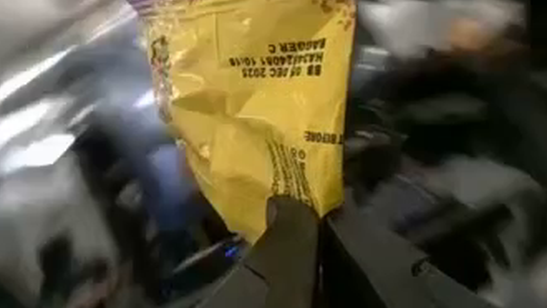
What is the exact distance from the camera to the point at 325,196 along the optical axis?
0.325ft

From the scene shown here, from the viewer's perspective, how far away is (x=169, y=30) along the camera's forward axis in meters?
0.122

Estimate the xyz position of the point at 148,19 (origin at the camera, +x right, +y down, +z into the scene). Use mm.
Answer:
(-30, -32, 128)

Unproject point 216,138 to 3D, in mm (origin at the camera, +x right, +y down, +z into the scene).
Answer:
(-12, -3, 117)

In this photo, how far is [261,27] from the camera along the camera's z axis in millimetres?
108

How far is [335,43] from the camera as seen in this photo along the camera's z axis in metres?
0.100

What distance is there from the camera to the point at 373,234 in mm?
86

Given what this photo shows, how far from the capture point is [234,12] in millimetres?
111

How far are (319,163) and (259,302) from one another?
40mm

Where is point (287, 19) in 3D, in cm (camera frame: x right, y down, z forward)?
(0.3, -2.7, 10.5)

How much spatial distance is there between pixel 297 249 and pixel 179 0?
0.223 feet

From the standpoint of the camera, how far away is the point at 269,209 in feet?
0.353

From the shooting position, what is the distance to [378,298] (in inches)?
2.73

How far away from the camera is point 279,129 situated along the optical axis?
0.348 feet
